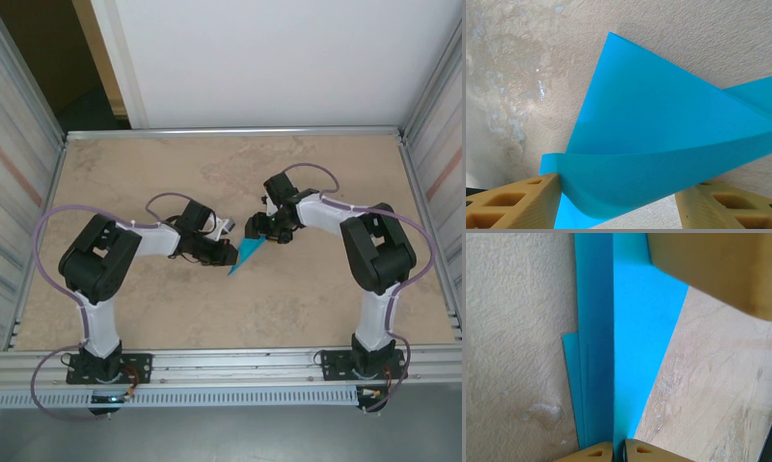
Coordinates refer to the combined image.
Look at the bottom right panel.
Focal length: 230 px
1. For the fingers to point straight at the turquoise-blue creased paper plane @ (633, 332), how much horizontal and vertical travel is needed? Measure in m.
0.006 right, then 0.044 up
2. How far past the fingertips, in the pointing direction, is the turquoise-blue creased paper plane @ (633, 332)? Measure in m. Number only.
0.018
